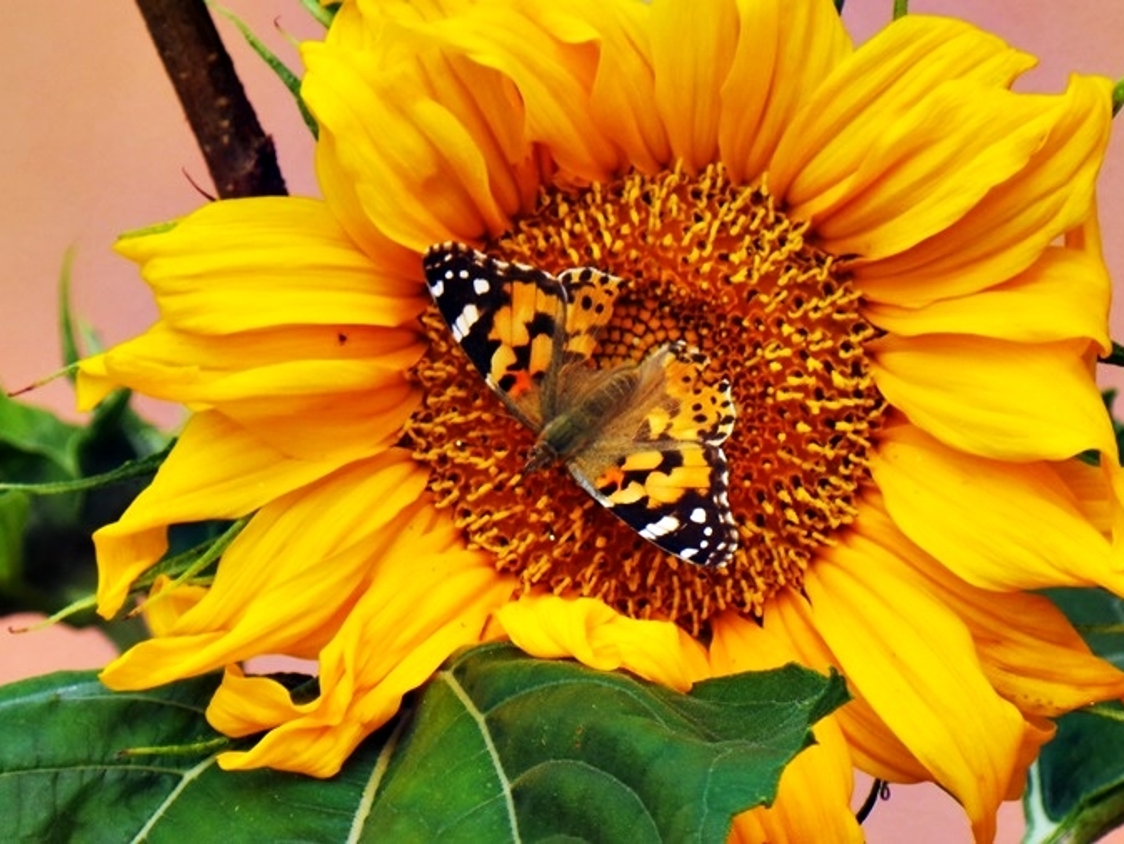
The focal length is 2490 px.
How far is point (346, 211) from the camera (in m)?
0.325
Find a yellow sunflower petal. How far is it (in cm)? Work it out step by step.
Pixel: (252, 362)
Endpoints: (82, 372), (422, 352)
Apparent size = sqrt((422 - 82)**2 + (372 - 352)**2) = 341 px
Physical size ~ 4.4 cm
Distance = focal length * physical size / apparent size = 2490 * 4.4 / 341 = 32.1 cm
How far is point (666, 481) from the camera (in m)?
0.337
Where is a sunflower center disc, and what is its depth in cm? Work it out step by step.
Pixel: (747, 342)
Endpoints: (501, 569), (814, 249)
Apparent size = sqrt((814 - 501)**2 + (569 - 249)**2) = 448 px
Physical size ~ 6.2 cm
Distance = focal length * physical size / apparent size = 2490 * 6.2 / 448 = 34.5 cm
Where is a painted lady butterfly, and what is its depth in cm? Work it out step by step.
Pixel: (591, 404)
Endpoints: (441, 244), (737, 541)
Apparent size = sqrt((737 - 441)**2 + (541 - 244)**2) = 419 px
Physical size ~ 5.8 cm
Distance = focal length * physical size / apparent size = 2490 * 5.8 / 419 = 34.5 cm
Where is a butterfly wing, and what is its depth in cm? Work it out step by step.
Pixel: (671, 461)
Endpoints: (664, 347), (676, 556)
Apparent size = sqrt((676 - 664)**2 + (556 - 347)**2) = 209 px
Physical size ~ 2.9 cm
Distance = focal length * physical size / apparent size = 2490 * 2.9 / 209 = 34.6 cm
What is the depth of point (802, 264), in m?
0.345
